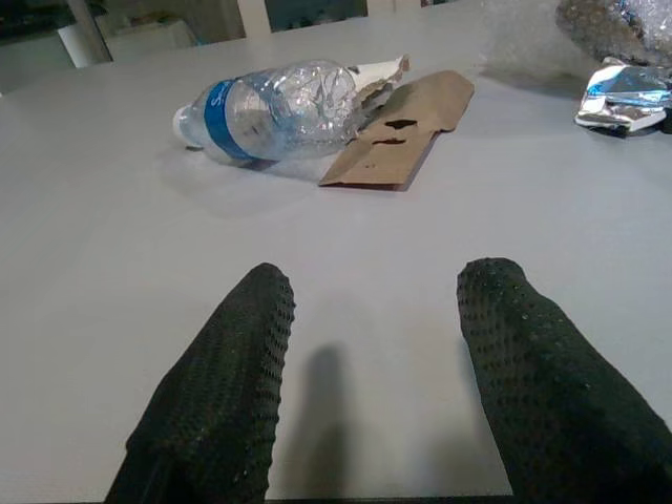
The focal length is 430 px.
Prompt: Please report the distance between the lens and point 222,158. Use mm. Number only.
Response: 280

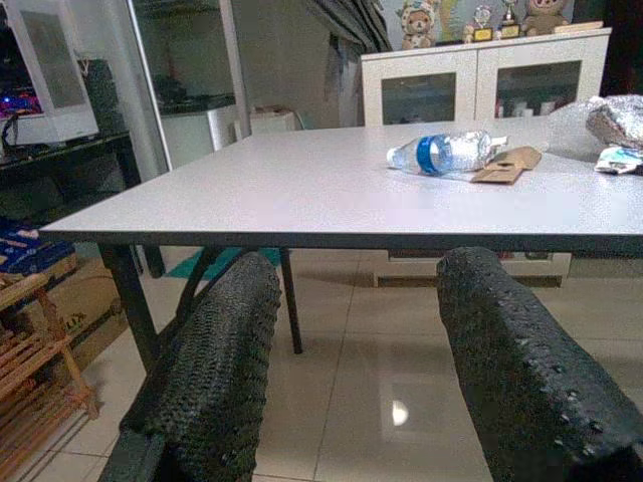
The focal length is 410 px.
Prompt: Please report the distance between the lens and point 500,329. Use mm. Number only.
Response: 68

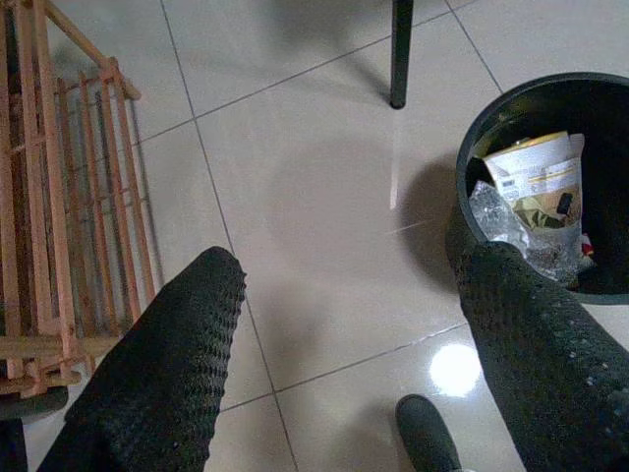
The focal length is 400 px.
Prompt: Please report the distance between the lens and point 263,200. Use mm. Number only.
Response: 742

